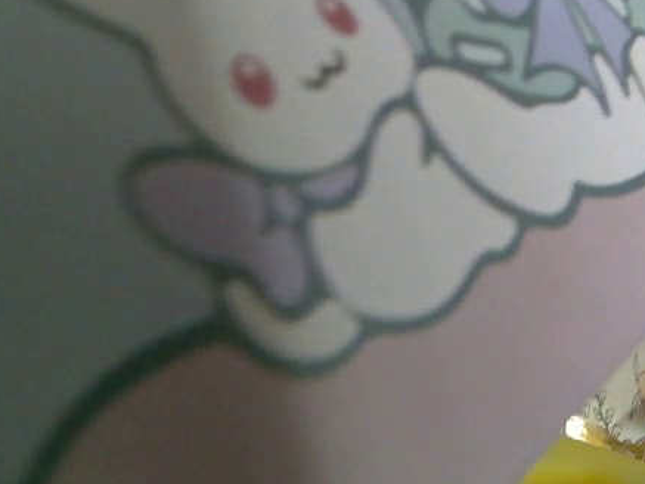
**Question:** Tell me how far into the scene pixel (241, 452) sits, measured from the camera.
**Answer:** 0.047 metres

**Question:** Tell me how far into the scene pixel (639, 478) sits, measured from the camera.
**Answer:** 0.064 metres

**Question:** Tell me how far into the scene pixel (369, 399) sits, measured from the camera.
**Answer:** 0.051 metres

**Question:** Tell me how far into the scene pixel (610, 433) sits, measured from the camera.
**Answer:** 0.148 metres

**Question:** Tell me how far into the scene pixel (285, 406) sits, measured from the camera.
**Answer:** 0.049 metres

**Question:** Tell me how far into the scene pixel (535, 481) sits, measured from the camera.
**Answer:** 0.068 metres

